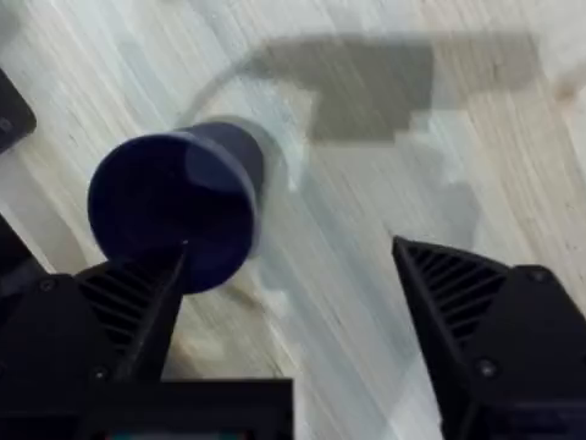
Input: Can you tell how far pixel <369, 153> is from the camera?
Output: 28.4 centimetres
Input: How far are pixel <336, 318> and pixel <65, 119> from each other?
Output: 23.2 centimetres
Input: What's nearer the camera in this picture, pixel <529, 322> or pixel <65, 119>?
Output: pixel <529, 322>
